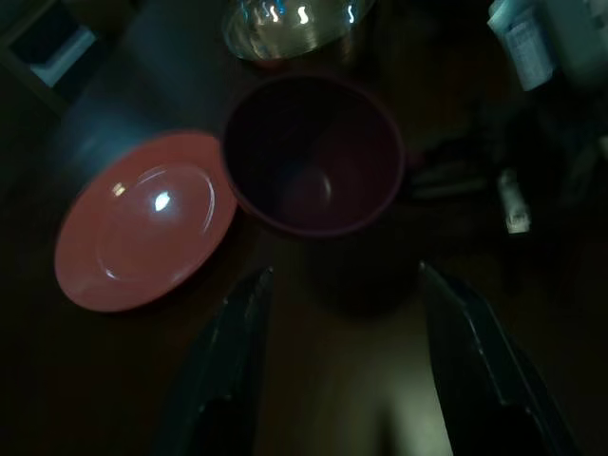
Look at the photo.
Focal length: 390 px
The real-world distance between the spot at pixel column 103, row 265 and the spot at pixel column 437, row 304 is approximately 36.8 cm.
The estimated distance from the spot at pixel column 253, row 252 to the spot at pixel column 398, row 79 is 22.3 cm.
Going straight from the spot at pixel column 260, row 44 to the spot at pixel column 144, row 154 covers 17.6 cm.
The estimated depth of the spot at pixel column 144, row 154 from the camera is 43.3 cm.
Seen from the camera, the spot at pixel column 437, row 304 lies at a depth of 9.3 cm.
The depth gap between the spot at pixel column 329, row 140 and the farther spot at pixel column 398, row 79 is 11.9 cm.
